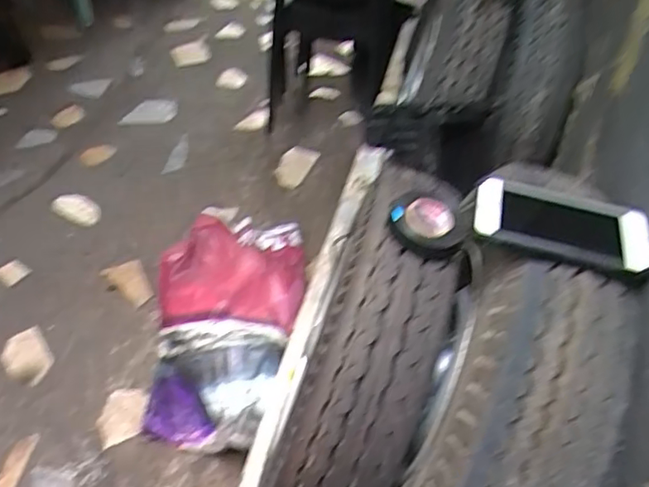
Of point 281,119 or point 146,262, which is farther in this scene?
point 281,119

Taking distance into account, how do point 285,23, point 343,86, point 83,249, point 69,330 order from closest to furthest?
point 69,330, point 83,249, point 285,23, point 343,86

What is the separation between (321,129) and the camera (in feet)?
7.314

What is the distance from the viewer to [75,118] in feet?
7.718

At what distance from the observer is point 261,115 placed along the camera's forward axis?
2.294 m

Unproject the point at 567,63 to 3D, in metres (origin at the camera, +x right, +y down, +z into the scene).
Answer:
(0.372, -0.276, 0.923)

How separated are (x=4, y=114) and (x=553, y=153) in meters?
2.133

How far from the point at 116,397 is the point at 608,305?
1.260 metres

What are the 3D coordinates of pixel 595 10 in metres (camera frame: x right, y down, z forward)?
(0.406, -0.349, 0.902)

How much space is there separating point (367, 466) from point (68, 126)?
220.5cm

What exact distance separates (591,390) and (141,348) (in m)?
1.298

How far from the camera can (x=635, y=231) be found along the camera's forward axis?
49.1 cm

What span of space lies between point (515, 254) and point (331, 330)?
0.558 feet

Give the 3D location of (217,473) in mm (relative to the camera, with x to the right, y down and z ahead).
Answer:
(-239, 511, 1340)

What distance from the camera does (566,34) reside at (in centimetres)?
92.5

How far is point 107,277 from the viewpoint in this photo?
68.06 inches

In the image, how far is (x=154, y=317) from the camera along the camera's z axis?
1.639 m

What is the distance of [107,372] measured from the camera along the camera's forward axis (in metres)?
1.515

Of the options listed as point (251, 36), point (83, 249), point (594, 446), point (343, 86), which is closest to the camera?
point (594, 446)

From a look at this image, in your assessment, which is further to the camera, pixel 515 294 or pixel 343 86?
pixel 343 86

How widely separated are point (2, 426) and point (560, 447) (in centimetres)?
137.5

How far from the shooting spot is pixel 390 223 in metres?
0.575

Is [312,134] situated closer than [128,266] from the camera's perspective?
No
